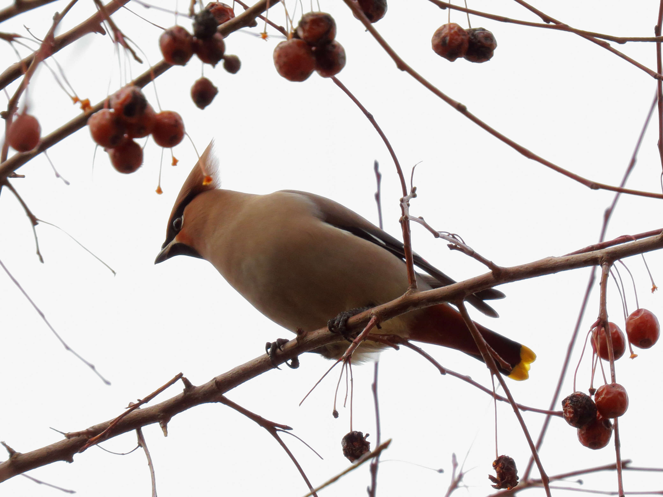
The maximum extent of the cluster of berries at pixel (612,392) is roughly 6 cm.
